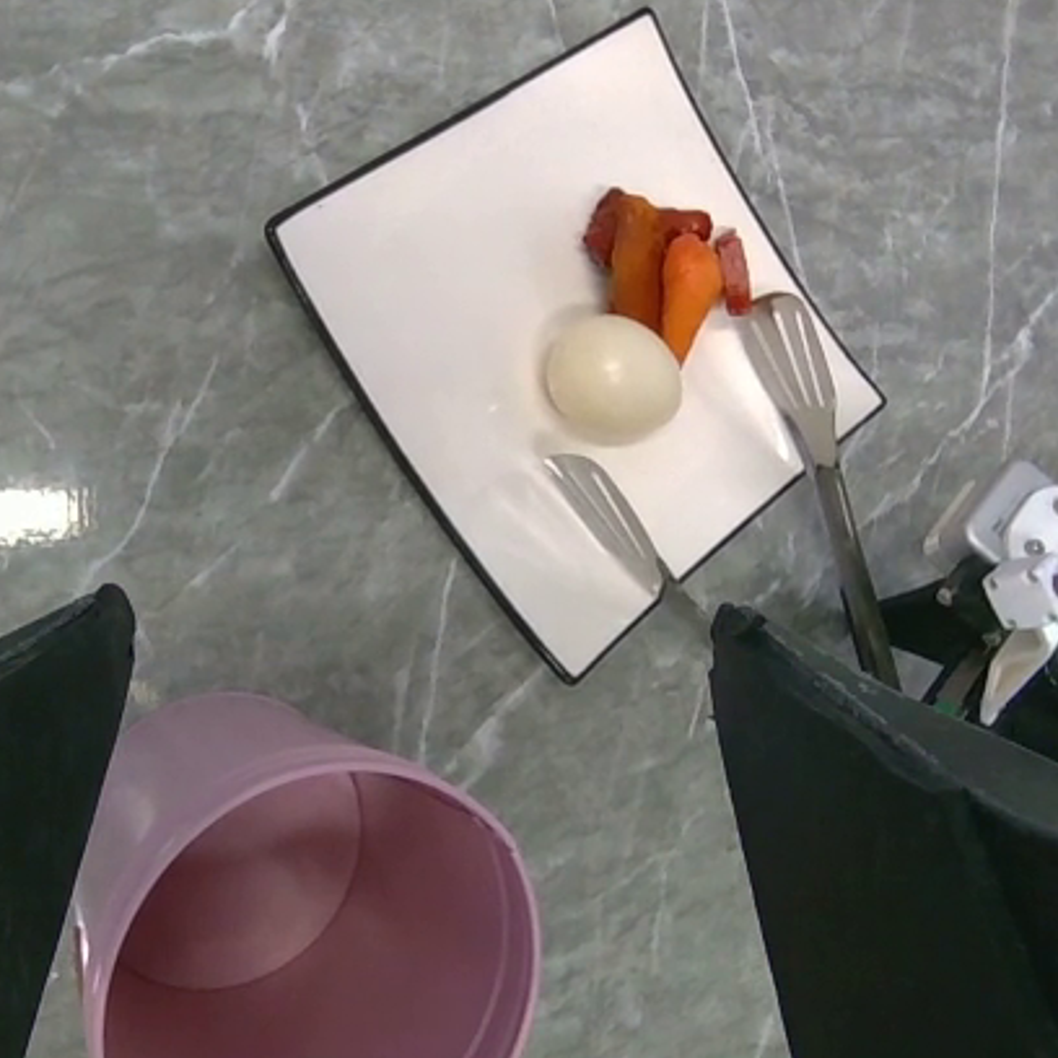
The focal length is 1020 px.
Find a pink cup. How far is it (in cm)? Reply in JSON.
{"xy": [309, 937], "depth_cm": 37.2}
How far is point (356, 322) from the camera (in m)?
0.394
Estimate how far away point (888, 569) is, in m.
0.508
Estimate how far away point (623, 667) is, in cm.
44.4
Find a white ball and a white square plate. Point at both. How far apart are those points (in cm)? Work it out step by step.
White ball: at (613, 377), depth ≈ 40.6 cm
White square plate: at (436, 263), depth ≈ 41.0 cm
Offset in the image plane ≈ 8.4 cm
Depth offset = 41.0 - 40.6 = 0.4 cm
Total distance = √(offset in the image plane² + depth offset²) = √(8.4² + 0.4²) = 8.4 cm
